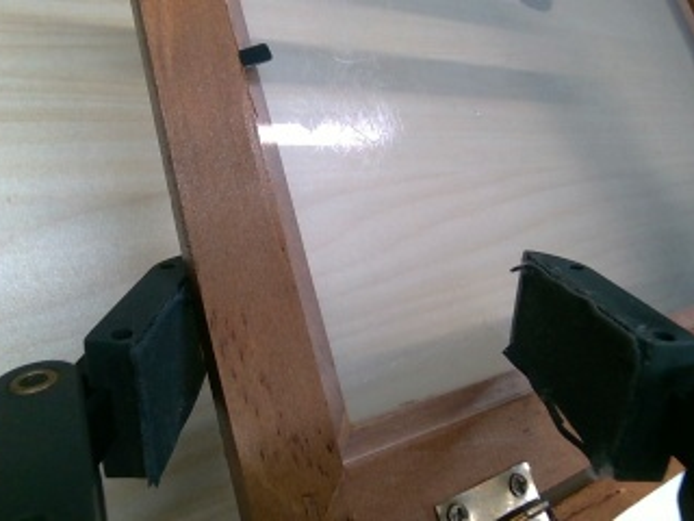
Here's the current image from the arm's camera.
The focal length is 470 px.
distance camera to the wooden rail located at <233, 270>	79 millimetres
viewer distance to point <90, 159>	132 millimetres
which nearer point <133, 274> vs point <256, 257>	point <256, 257>
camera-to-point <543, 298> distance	90 millimetres
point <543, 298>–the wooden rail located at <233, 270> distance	57 millimetres
